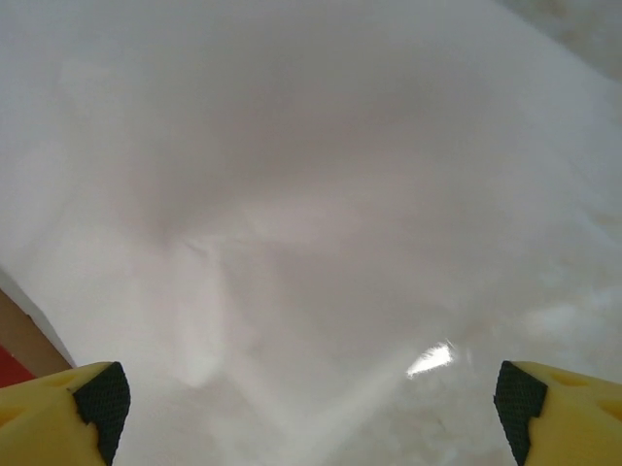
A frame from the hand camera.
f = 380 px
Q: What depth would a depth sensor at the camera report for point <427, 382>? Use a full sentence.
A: Point <427, 382> appears at a camera distance of 214 mm.
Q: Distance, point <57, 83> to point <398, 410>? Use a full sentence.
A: The Euclidean distance from point <57, 83> to point <398, 410> measures 231 mm.
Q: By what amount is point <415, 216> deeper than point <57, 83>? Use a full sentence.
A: Depth-wise, point <415, 216> exceeds point <57, 83> by 49 mm.
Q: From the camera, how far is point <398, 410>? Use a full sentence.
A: The depth of point <398, 410> is 217 mm.
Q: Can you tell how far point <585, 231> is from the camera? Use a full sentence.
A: The z-distance from the camera to point <585, 231> is 198 mm.
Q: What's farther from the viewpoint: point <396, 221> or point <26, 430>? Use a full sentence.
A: Comparing point <396, 221> with point <26, 430>, the object at greater depth is point <396, 221>.
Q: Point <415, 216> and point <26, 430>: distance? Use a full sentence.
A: Taking depth into account, point <415, 216> and point <26, 430> are 178 mm apart.
